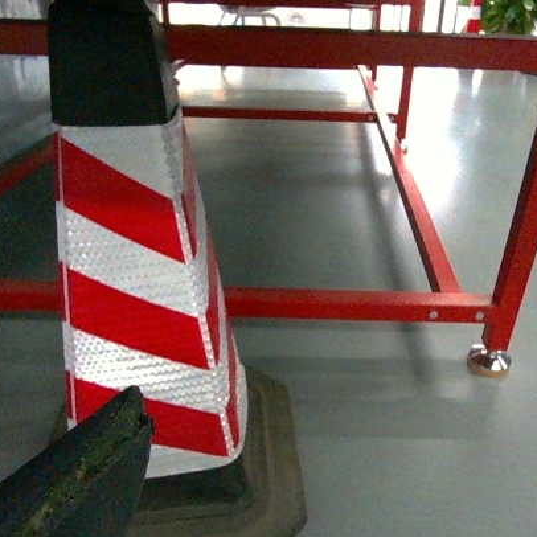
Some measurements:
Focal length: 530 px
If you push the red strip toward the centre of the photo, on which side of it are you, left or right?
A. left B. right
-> A
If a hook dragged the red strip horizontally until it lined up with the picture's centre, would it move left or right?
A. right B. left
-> A
